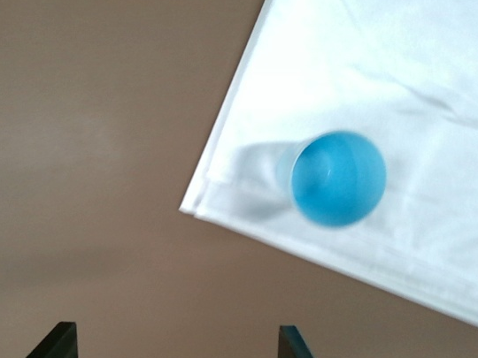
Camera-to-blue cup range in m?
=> Roughly 0.334 m.
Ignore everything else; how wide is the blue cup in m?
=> 0.087 m
